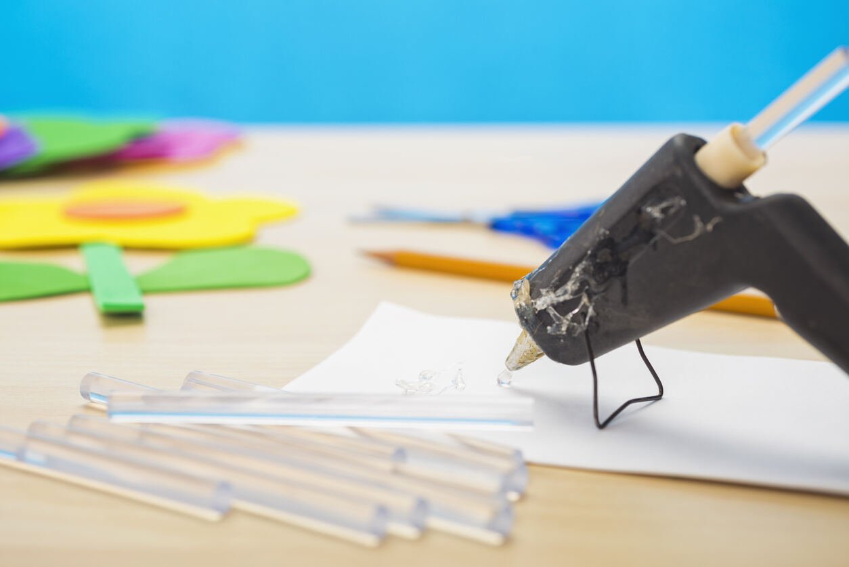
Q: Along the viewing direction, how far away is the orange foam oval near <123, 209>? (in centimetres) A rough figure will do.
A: 57 cm.
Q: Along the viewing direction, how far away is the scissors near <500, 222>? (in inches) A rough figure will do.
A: 22 in.
